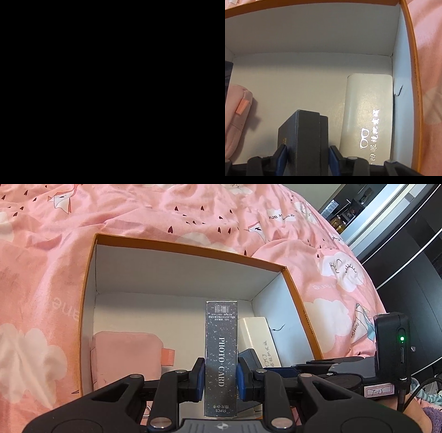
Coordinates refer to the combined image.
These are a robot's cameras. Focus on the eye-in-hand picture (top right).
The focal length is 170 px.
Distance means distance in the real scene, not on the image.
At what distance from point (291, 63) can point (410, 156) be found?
22.6cm

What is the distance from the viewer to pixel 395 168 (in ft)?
0.267

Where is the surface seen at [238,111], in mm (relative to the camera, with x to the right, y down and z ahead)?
(-127, 29, 210)

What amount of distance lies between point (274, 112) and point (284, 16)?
137 millimetres

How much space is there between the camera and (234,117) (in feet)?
0.684

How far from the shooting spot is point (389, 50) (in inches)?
9.62

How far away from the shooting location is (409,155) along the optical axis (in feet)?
0.360

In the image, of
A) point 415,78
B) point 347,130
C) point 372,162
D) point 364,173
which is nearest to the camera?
point 364,173

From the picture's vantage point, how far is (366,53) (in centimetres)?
26.4

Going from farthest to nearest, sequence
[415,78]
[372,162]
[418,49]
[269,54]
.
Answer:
[269,54] → [418,49] → [372,162] → [415,78]

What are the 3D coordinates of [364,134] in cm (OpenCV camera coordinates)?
(3.4, 5.0, 18.4)

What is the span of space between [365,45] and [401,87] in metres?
0.102

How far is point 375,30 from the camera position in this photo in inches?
8.53

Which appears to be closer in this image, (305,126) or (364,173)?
(364,173)

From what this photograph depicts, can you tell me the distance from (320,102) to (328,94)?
15 mm

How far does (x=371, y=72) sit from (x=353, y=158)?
0.168 metres

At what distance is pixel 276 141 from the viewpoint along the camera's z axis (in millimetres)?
223

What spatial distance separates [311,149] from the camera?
0.432 feet

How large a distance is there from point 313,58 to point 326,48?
0.027 meters

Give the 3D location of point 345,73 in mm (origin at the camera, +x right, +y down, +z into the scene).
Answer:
(17, -21, 256)

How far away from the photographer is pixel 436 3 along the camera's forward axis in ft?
0.834

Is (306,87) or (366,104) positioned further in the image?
(306,87)

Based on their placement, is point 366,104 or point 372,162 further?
point 366,104
